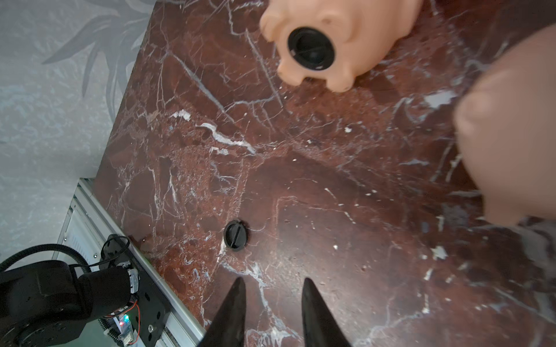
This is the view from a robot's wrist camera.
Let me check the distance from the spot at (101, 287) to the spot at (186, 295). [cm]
12.5 centimeters
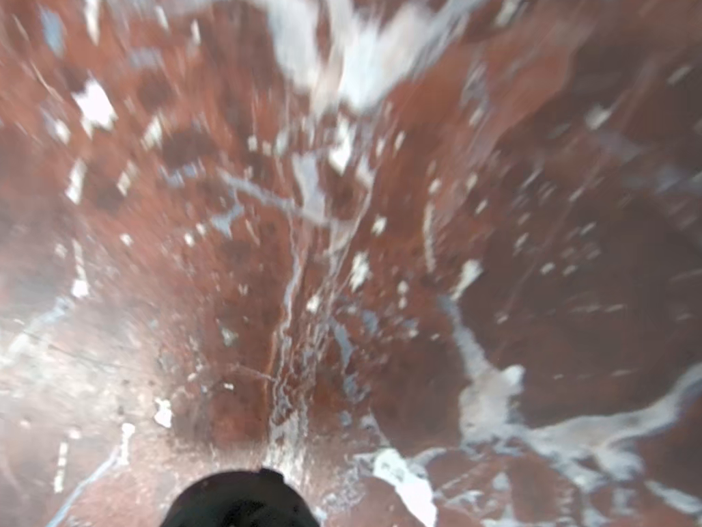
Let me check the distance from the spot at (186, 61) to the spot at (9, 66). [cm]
4.7 centimeters
